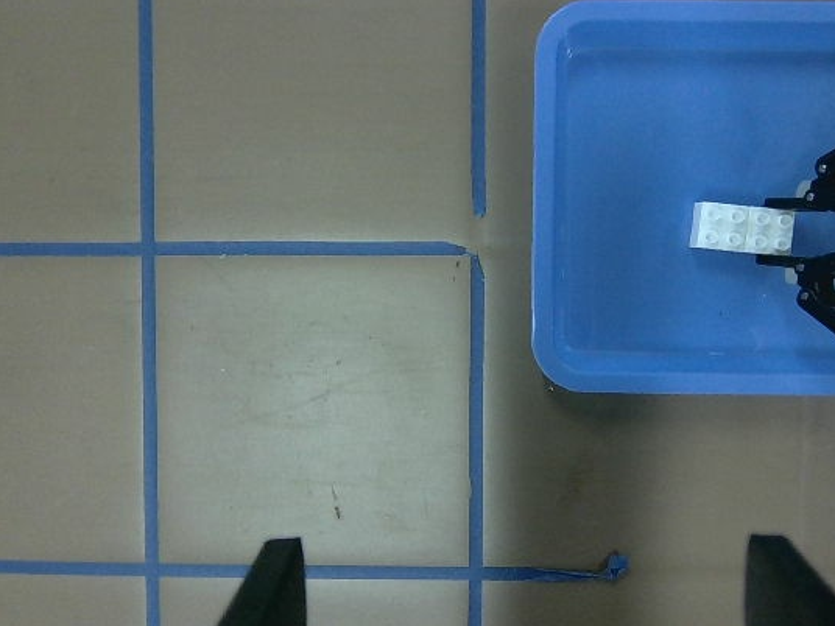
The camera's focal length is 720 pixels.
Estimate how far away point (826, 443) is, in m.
0.526
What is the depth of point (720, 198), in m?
0.520
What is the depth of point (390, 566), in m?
0.539
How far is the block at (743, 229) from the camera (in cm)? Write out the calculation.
True size ≈ 6.8 cm
Opposite edges: (692, 224), (791, 234)
Size in pixels = sqrt((791 - 692)^2 + (234 - 224)^2) = 100 px
Distance = focal length * true size / size in pixels = 720 * 6.8 / 100 = 49.0 cm
